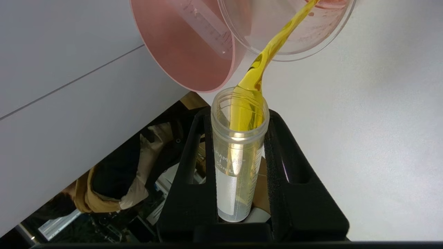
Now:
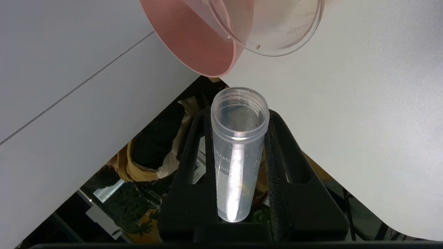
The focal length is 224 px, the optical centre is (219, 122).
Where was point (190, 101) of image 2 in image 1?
[164, 127]
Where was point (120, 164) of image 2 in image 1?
[78, 192]
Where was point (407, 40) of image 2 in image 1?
[403, 64]
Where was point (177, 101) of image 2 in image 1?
[149, 126]
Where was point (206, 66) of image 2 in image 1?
[197, 81]
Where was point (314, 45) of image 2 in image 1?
[309, 66]
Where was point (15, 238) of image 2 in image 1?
out of view
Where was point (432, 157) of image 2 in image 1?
[422, 183]
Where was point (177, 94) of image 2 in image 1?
[152, 119]
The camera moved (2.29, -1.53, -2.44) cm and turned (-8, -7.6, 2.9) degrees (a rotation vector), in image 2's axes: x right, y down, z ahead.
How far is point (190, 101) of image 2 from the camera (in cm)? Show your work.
Match in image 1: (164, 127)
Lens distortion: small
With the camera's turn undone = (164, 127) rotated by (8, 7.6, -2.9) degrees = (194, 98)
Shift in x = 194 − 190 = 4 px, too small to triangulate
Depth by eye ≈ 113.3 cm
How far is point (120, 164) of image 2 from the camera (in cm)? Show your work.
Match in image 1: (78, 192)
Lens distortion: small
With the camera's turn undone = (78, 192) rotated by (8, 7.6, -2.9) degrees = (123, 161)
Shift in x = 123 − 120 = 3 px, too small to triangulate
Depth by eye ≈ 108.5 cm
